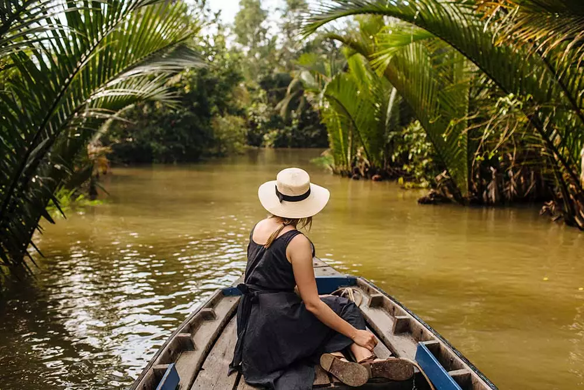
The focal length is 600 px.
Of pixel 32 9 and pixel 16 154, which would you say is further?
pixel 16 154

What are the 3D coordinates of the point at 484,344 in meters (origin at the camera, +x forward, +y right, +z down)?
(4.77, 1.52, 1.18)

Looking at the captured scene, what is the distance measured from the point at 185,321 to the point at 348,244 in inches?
195

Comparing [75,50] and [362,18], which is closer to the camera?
[75,50]

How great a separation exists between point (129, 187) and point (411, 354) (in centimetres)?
1345

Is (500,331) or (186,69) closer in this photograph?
(500,331)

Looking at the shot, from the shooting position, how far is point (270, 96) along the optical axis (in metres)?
44.3

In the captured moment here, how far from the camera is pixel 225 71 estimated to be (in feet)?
91.0

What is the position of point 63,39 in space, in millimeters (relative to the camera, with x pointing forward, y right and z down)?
(5105, -1934, -1314)

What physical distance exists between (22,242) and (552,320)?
5048 mm

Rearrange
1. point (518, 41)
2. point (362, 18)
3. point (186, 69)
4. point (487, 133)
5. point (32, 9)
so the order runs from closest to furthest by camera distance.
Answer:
1. point (32, 9)
2. point (518, 41)
3. point (487, 133)
4. point (362, 18)
5. point (186, 69)

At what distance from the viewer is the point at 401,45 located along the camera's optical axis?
340 inches

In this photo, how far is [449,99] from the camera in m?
11.2

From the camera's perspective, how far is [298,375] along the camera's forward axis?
9.80 feet

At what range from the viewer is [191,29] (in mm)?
6969

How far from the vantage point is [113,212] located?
11391 millimetres

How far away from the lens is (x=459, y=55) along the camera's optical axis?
967 centimetres

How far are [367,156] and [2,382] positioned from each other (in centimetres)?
1450

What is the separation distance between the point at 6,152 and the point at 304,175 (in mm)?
3303

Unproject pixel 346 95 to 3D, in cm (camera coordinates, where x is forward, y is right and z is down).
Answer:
(1606, 145, -266)

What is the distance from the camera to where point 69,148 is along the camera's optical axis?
6.93m

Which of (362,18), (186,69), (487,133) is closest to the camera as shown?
(487,133)

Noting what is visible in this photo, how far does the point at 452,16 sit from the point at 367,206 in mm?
4728
